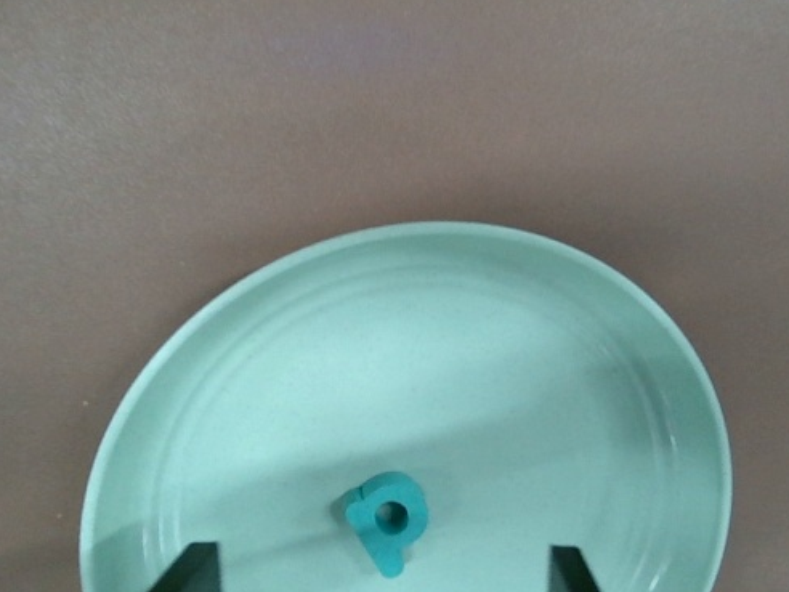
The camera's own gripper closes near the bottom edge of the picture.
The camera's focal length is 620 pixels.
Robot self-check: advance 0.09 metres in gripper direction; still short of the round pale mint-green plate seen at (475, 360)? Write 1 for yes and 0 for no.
0
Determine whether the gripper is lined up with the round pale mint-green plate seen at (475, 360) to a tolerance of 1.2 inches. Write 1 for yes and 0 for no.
0
